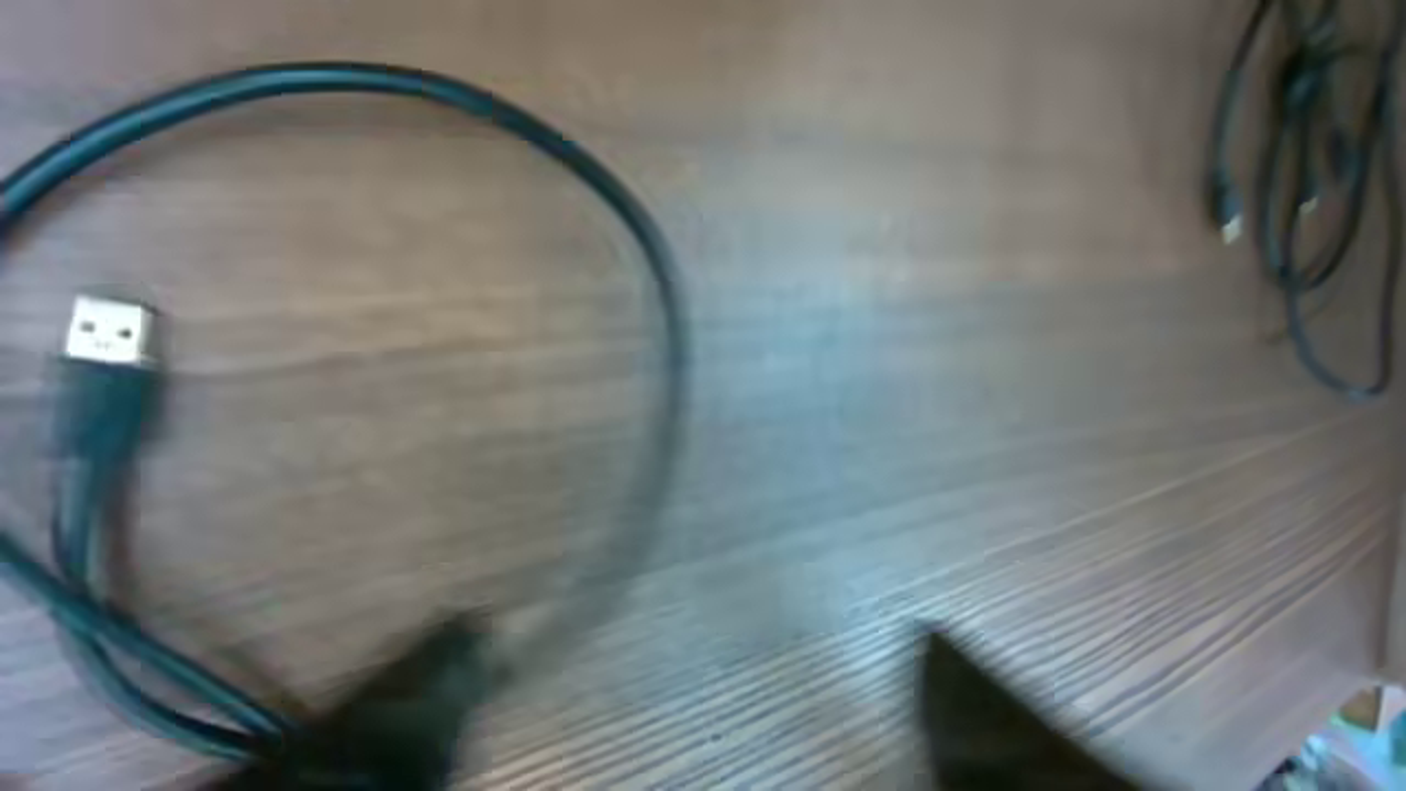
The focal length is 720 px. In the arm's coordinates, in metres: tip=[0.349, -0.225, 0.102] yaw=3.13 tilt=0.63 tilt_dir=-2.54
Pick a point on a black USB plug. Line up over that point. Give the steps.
Black USB plug: at (110, 343)
Going straight down, the gripper lands at: (480, 476)
Gap right in the image ≈ -0.077 m
Gap up in the image ≈ 0.037 m
Image right, in the arm's axes = (cos(yaw), sin(yaw)) = (cos(3.13), sin(3.13)) = (-1.000, 0.012)
Image up, in the arm's axes = (-sin(yaw), cos(yaw)) = (-0.012, -1.000)
Move = gap right * image right + gap up * image up = -0.077 * (-1.000, 0.012) + 0.037 * (-0.012, -1.000) = (0.077, -0.038) m
Target = tip + move = (0.349, -0.225) + (0.077, -0.038) = (0.426, -0.263) m
Distance to move = sqrt(0.077^2 + (-0.038)^2) = 0.086 m
Lined up before the move (within 0.02 m)? 0.086 >= 0.02, so no
